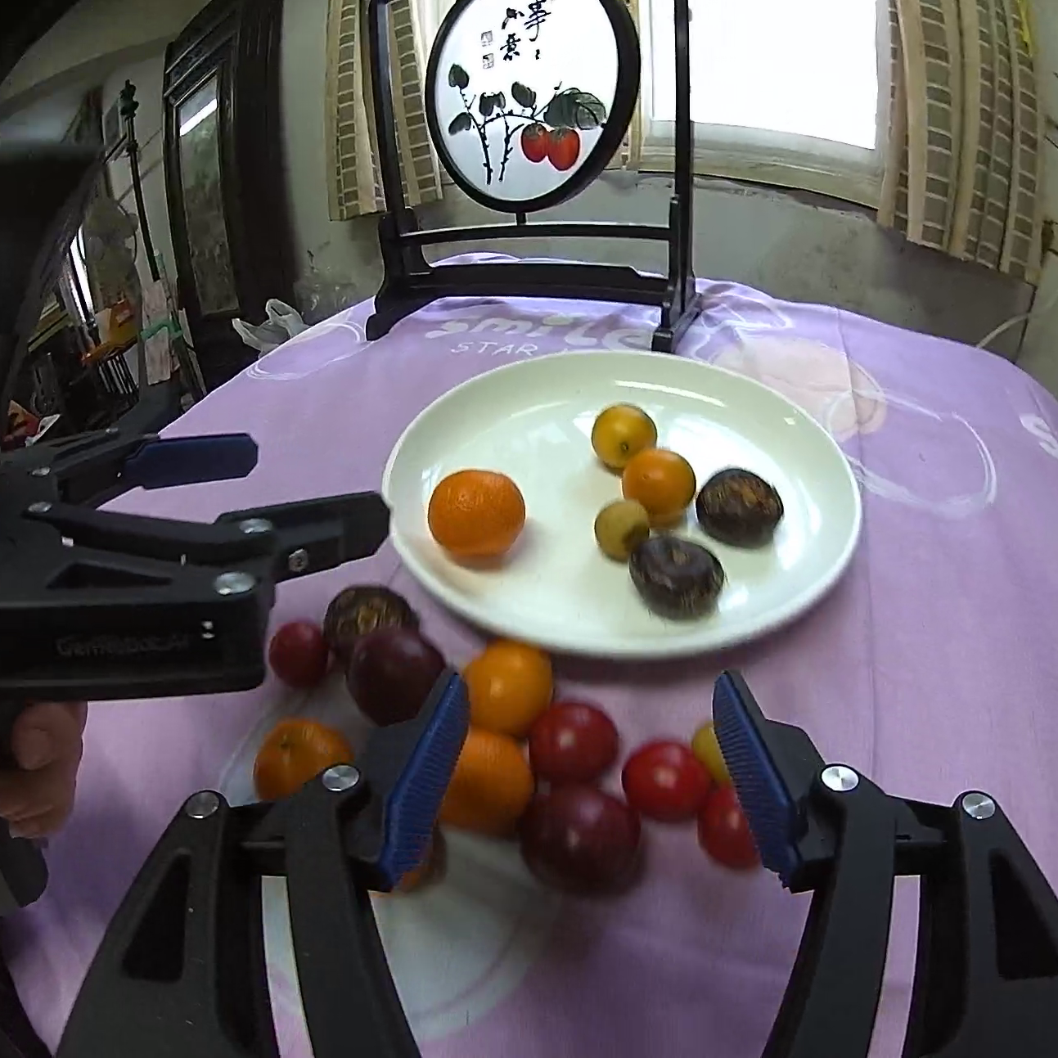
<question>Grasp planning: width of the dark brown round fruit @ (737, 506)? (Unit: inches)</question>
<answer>Approximately 1.6 inches</answer>
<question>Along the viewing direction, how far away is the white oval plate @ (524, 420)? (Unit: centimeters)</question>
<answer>Approximately 32.8 centimeters</answer>
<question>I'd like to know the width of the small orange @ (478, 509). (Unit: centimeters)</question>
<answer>Approximately 4.5 centimeters</answer>
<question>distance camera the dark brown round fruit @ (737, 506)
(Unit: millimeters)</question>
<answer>Approximately 237 millimeters</answer>
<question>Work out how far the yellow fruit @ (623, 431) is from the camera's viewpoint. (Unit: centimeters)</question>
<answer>Approximately 26.9 centimeters</answer>
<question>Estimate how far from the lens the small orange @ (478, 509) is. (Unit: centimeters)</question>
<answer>Approximately 21.6 centimeters</answer>
